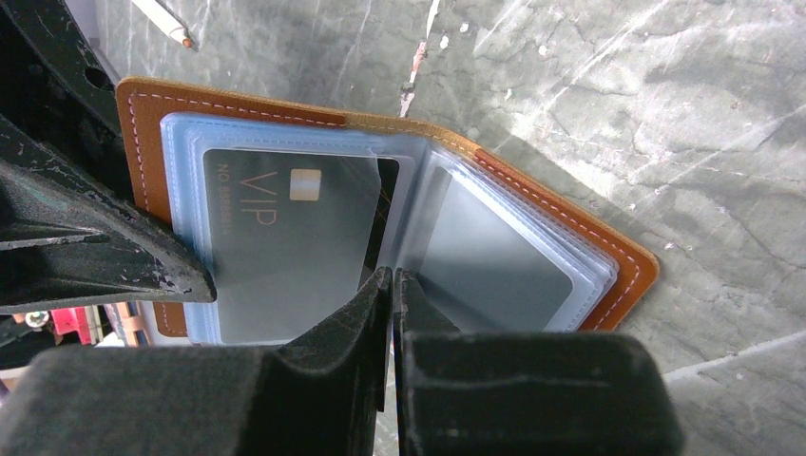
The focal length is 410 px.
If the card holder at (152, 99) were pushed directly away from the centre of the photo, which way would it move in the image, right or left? left
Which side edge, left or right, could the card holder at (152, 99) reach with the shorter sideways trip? left
